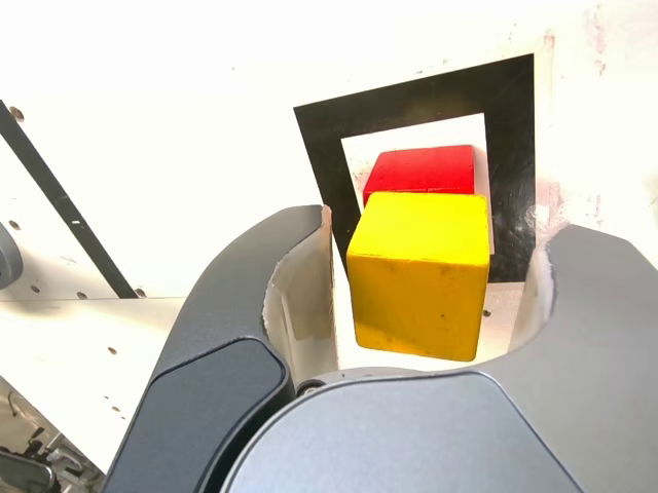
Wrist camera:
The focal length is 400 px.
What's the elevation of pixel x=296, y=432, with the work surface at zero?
It's 144 mm up.

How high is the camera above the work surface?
It's 172 mm up.

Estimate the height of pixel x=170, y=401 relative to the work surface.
Its height is 143 mm.

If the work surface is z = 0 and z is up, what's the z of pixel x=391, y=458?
Its height is 145 mm.

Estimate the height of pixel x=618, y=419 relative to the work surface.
Its height is 133 mm.

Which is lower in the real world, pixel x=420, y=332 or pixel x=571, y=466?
Pixel x=420, y=332 is lower.

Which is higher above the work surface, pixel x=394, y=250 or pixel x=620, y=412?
It's pixel x=620, y=412.

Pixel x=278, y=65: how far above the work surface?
Its height is 0 mm.

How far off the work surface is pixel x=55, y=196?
Its height is 0 mm.

